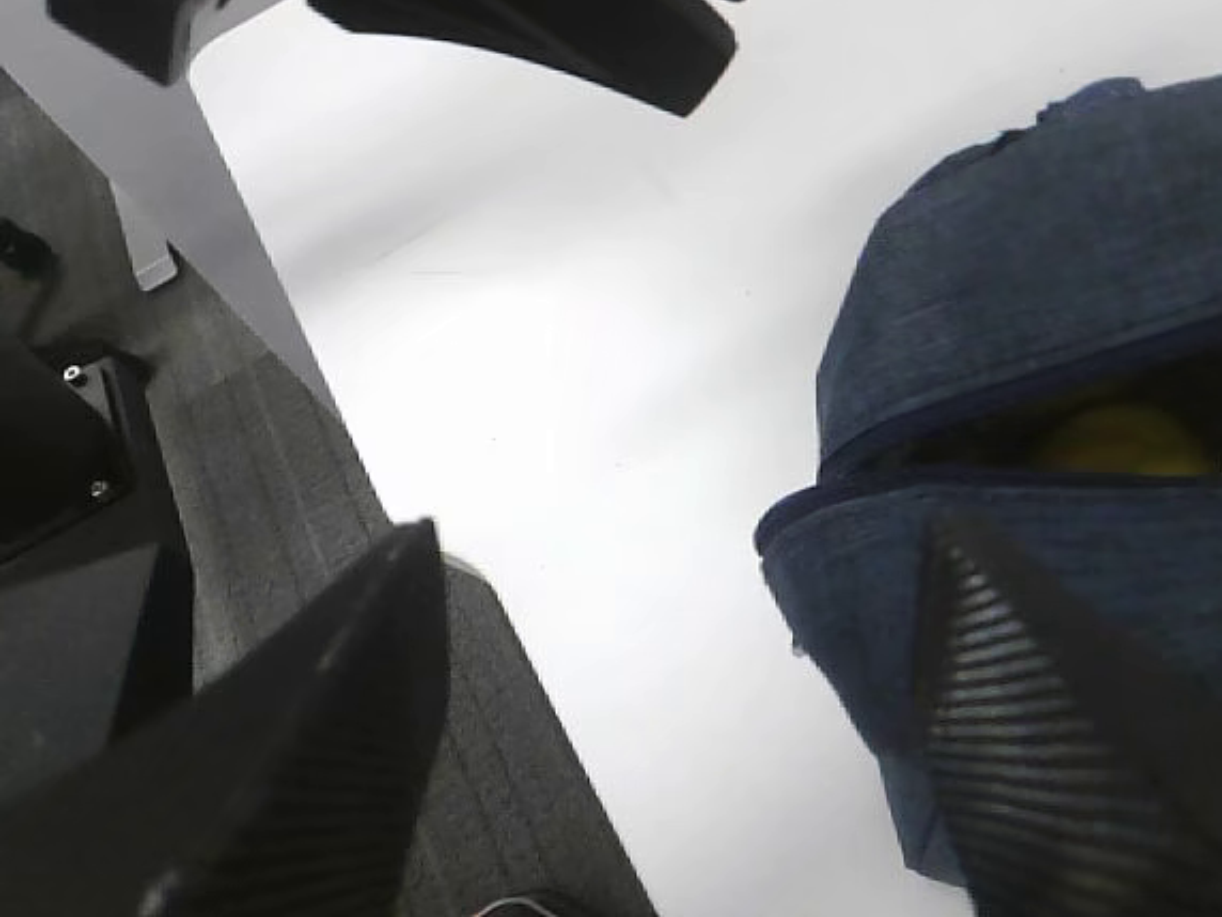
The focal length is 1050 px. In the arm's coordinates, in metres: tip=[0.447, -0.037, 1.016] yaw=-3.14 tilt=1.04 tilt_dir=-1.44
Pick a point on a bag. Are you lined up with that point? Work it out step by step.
Bag: pixel (1146, 234)
Going straight down, the gripper lands at: (846, 898)
Offset right in the image ≈ 0.086 m
Offset up in the image ≈ 0.098 m
Image right, in the arm's axes = (cos(yaw), sin(yaw)) = (cos(-3.14), sin(-3.14)) = (-1.000, -0.002)
Image up, in the arm's axes = (-sin(yaw), cos(yaw)) = (0.002, -1.000)
Move = offset right × image right + offset up × image up = 0.086 × (-1.000, -0.002) + 0.098 × (0.002, -1.000) = (-0.086, -0.098) m
Goal = tip + move = (0.447, -0.037) + (-0.086, -0.098) = (0.361, -0.135) m
Length of the move = √((-0.086)² + (-0.098)²) = 0.130 m
Lined up (within 0.02 m)? 0.130 ≥ 0.02, so no
